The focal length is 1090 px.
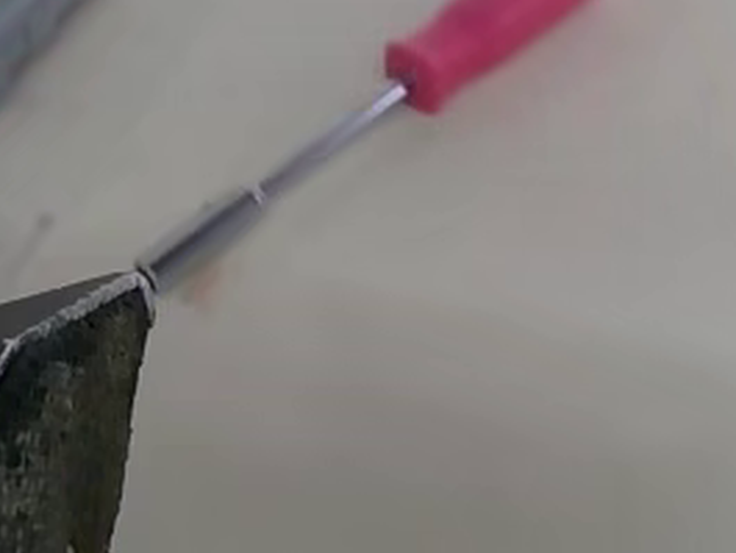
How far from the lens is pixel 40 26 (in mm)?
298

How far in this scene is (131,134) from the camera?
0.274 metres

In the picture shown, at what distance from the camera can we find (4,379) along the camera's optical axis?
7.1 centimetres

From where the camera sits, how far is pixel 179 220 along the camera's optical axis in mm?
254

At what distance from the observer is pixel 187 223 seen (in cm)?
25.2

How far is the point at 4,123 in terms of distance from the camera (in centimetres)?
27.8

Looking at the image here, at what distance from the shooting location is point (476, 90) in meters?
0.284

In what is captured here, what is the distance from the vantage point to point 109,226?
253 mm

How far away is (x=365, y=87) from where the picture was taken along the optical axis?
0.284 m

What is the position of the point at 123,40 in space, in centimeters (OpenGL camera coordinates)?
(-6.8, 6.5, -30.0)
